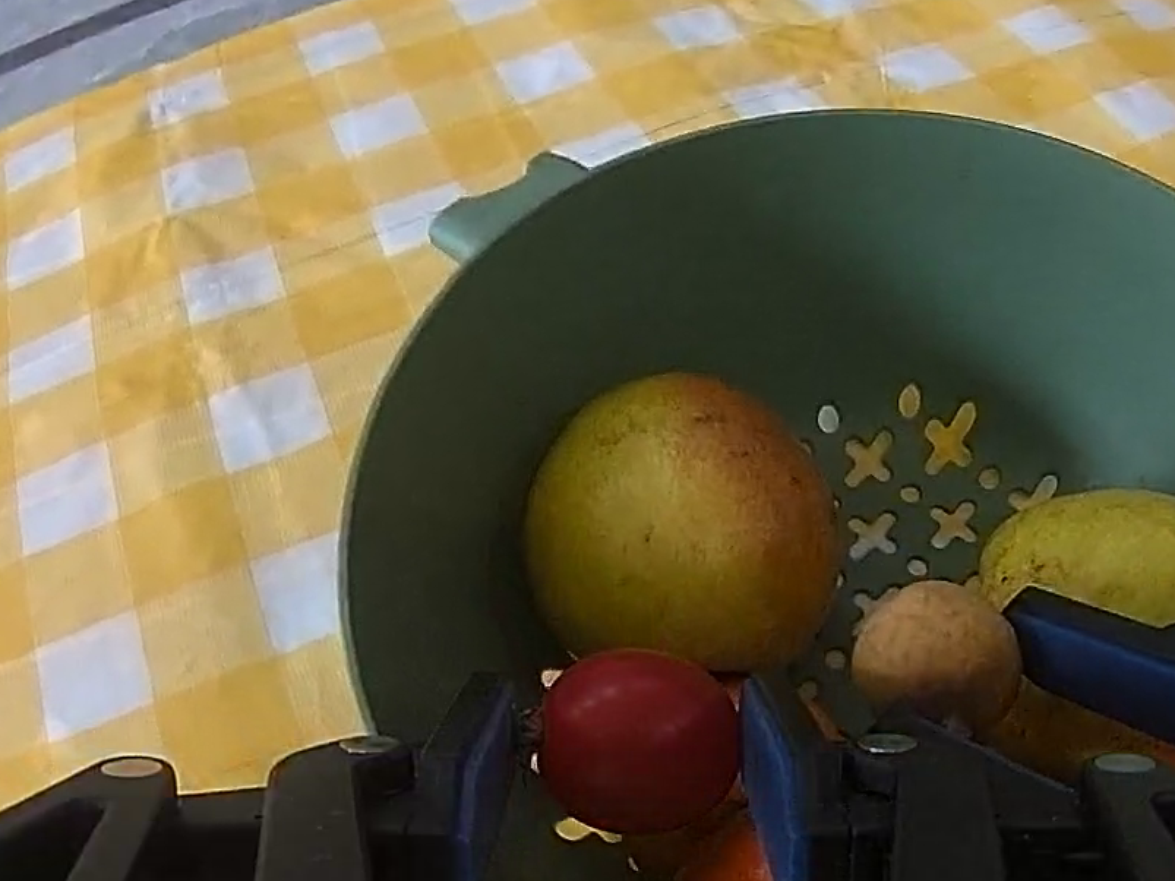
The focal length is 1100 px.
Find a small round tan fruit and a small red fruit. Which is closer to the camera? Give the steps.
Small round tan fruit: pixel (935, 657), depth ≈ 16.1 cm
Small red fruit: pixel (638, 738), depth ≈ 13.8 cm
Compare the depths: 13.8 < 16.1
Closer: small red fruit
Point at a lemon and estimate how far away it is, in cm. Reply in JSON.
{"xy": [1133, 552], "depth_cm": 18.4}
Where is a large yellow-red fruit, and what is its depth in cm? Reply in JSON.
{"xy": [679, 515], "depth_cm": 19.6}
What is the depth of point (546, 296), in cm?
21.4
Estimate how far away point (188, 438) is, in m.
0.281
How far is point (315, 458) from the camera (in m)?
0.276
